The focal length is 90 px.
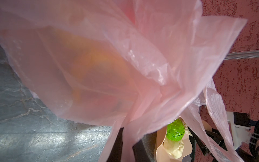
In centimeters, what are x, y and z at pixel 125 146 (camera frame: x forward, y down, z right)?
(7.0, 4.7, -0.2)

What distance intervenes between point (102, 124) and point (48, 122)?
9.2 cm

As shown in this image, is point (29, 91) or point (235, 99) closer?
point (29, 91)

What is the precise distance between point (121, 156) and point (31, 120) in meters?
0.155

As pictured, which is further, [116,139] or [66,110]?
[66,110]

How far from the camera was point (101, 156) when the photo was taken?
0.196 metres

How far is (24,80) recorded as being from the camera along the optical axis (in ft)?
0.417

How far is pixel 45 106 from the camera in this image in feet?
0.465

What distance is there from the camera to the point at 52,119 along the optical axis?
5.86 inches

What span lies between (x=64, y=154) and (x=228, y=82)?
0.920 metres

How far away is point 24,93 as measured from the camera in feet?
0.418

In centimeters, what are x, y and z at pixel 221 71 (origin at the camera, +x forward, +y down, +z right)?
(65.5, -5.8, 66.9)

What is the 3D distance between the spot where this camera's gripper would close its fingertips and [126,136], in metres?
0.019

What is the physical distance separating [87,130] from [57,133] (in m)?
0.048

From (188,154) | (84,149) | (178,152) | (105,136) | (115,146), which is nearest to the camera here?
(115,146)

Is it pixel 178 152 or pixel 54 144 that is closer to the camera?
pixel 54 144

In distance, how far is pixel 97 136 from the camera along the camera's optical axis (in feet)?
0.646

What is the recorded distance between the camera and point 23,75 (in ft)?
0.413

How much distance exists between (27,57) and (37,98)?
5.7 centimetres

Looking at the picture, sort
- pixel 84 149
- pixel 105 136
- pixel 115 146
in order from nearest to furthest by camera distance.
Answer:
pixel 115 146 → pixel 84 149 → pixel 105 136

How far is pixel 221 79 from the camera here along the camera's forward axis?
0.645m

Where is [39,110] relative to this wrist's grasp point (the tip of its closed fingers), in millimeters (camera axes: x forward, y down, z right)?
(44, -8, -135)

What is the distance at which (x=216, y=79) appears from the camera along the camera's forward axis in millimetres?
663

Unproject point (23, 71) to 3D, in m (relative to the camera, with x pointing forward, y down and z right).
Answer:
(0.126, -0.012, -0.145)

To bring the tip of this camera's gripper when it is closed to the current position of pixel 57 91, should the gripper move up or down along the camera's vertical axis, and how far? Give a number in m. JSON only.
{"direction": "up", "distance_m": 0.034}

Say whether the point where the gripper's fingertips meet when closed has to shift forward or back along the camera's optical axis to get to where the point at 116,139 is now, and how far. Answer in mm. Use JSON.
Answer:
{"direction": "back", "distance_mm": 18}

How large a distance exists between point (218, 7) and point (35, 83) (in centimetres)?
64.1
